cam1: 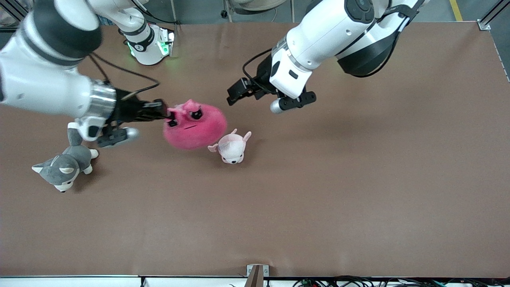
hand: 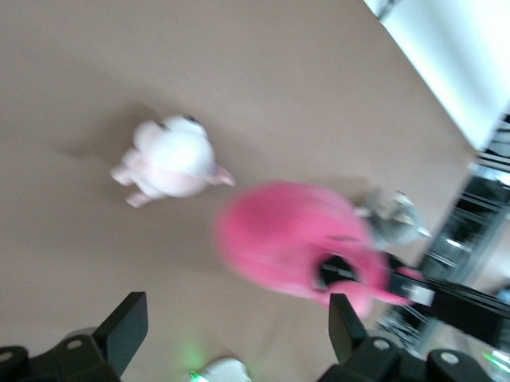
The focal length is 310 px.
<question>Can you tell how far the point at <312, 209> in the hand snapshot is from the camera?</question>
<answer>Approx. 29.3 centimetres</answer>
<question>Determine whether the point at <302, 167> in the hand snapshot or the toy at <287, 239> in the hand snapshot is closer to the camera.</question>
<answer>The toy at <287, 239> in the hand snapshot</answer>
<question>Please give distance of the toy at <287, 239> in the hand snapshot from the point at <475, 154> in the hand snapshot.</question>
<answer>Approx. 117.9 centimetres</answer>
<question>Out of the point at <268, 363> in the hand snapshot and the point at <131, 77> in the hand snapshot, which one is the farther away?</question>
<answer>The point at <268, 363> in the hand snapshot</answer>
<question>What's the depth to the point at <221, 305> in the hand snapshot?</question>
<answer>Approx. 76.1 centimetres</answer>
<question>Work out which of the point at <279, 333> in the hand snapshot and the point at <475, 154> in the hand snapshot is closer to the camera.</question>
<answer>The point at <279, 333> in the hand snapshot</answer>
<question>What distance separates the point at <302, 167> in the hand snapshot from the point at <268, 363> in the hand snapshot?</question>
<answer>Approx. 63.1 centimetres</answer>
